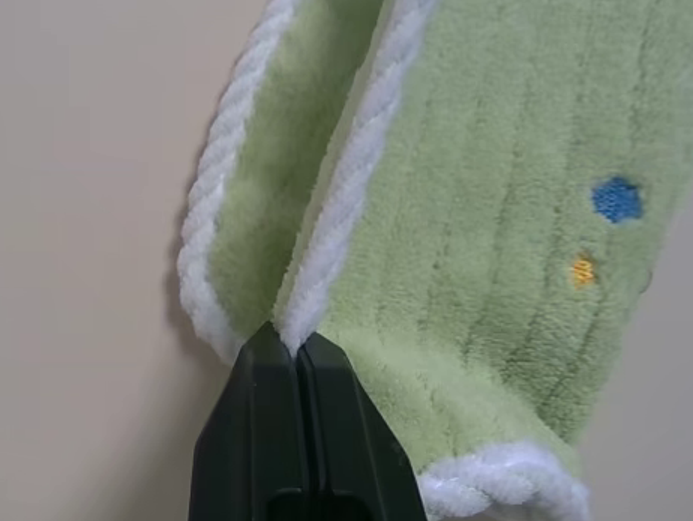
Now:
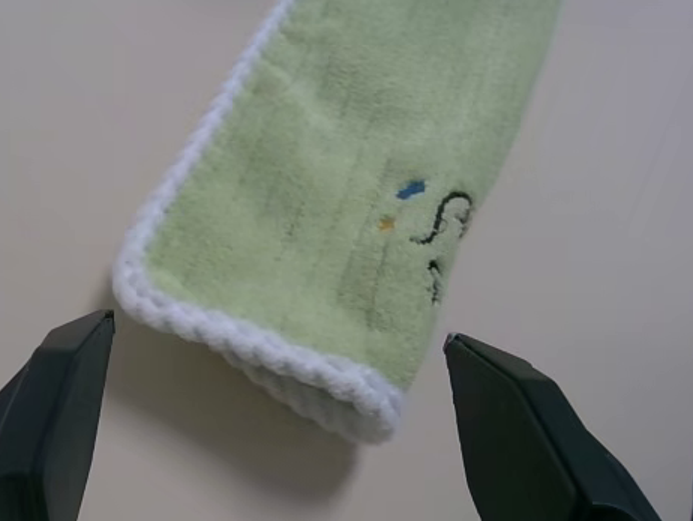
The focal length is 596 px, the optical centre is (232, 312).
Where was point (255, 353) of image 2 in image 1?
hidden
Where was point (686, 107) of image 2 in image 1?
out of view
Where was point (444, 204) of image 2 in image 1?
moved
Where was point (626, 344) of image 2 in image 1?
out of view
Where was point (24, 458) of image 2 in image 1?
on the gripper
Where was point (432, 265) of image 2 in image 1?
moved
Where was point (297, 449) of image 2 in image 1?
hidden
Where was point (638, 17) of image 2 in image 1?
out of view
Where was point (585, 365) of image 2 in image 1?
out of view
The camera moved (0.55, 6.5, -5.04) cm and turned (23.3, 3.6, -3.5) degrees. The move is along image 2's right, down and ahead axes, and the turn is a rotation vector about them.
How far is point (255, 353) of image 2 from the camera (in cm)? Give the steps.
In image 1: hidden, so can't triangulate
Depth ≈ 15.8 cm
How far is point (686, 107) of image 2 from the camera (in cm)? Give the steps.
In image 1: out of view, so can't triangulate
Depth ≈ 24.3 cm
